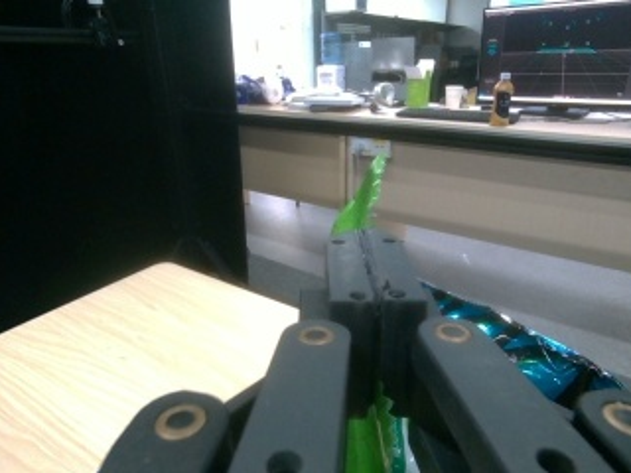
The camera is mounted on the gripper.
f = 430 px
<question>Any idea how far point [2, 198] is from point [446, 336] (centimeters)?</question>
<answer>That's roughly 146 cm.</answer>
<question>Any idea how far point [594, 87] is from point [284, 223] (centimeters)?</question>
<answer>That's roughly 168 cm.</answer>
<question>Any idea how far point [344, 267] is from point [357, 111] (centimeters)?</question>
<answer>That's roughly 175 cm.</answer>
<question>Check whether the distance from the camera to point [158, 188] is below 300 cm. Return a boolean.</question>
<answer>true</answer>
<question>Where along the depth axis is point [344, 267], counting from the camera (centimeters)?</question>
<answer>Approximately 9 cm.</answer>
